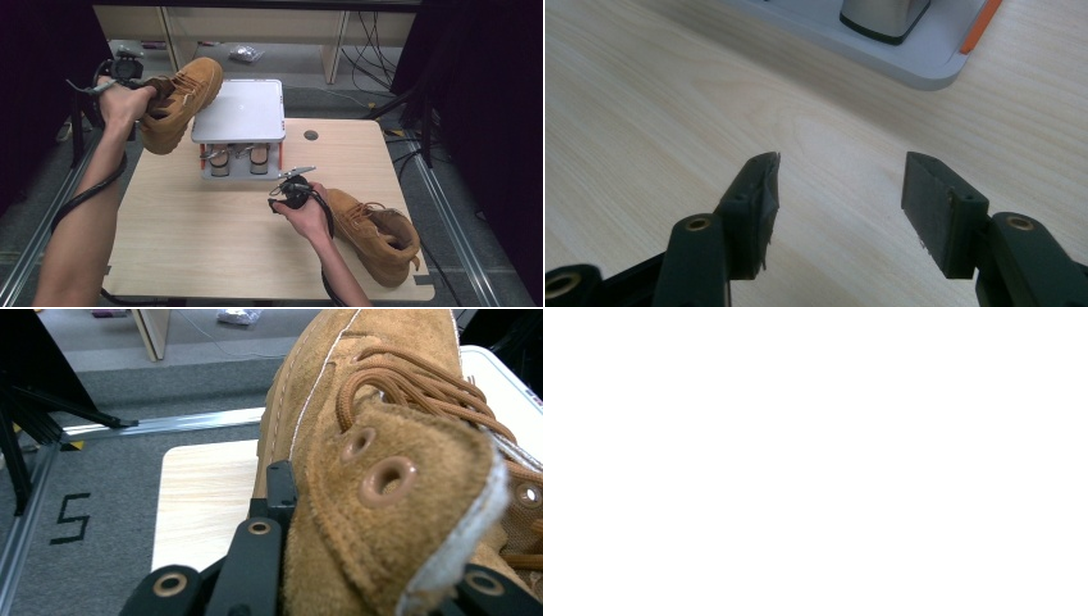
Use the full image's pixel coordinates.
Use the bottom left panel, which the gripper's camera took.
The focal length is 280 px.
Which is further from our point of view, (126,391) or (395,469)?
(126,391)

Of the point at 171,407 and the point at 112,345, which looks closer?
the point at 171,407

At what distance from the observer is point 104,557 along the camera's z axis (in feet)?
3.11

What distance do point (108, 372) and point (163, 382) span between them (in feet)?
1.04

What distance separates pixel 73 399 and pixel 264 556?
52.40 inches

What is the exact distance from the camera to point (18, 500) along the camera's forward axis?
3.331ft

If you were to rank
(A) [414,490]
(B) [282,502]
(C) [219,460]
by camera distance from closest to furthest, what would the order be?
(A) [414,490] < (B) [282,502] < (C) [219,460]

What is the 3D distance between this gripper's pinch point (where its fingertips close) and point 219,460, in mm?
347

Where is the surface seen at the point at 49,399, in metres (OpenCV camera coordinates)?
(-0.846, -0.244, 1.049)

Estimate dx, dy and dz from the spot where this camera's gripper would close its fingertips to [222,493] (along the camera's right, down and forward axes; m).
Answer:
(-0.083, 0.039, 0.303)

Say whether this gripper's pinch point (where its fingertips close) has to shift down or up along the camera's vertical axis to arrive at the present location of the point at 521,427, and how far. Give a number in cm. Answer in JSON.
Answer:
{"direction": "up", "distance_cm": 4.3}

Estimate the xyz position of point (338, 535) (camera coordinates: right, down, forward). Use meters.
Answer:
(0.016, 0.017, 0.064)

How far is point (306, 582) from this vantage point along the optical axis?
0.209 ft

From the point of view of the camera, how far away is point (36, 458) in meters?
1.15

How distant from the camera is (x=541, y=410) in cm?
28.1

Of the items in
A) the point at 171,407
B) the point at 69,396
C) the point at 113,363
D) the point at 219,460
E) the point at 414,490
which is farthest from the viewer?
the point at 113,363

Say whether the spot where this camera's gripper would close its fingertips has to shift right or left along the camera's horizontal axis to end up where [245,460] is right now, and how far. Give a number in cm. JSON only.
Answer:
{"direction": "left", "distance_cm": 5.2}

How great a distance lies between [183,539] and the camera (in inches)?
14.88

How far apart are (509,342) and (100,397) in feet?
6.01

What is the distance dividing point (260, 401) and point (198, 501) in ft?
3.38

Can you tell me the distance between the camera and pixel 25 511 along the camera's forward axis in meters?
1.02

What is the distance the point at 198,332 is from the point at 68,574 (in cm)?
139.7

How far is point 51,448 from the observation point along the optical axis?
1.17 meters

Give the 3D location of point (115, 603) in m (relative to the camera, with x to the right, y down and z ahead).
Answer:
(-0.493, 0.447, 0.874)

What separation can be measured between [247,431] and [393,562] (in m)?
1.24

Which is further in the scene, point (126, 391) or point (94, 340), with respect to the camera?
point (94, 340)

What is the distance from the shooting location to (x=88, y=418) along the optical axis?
45.33 inches
